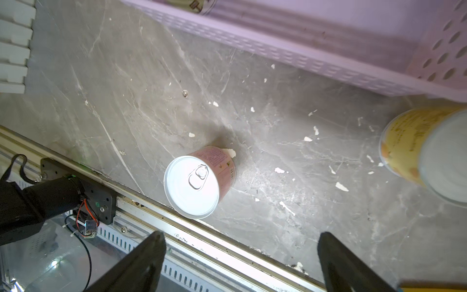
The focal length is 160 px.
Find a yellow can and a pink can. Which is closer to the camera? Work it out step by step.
Yellow can: at (414, 156), depth ≈ 13.9 cm
Pink can: at (194, 184), depth ≈ 20.1 cm
Comparison: 13.9 < 20.1
Closer to the camera: yellow can
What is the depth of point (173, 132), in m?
0.27
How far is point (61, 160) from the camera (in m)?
0.35
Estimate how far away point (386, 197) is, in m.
0.20
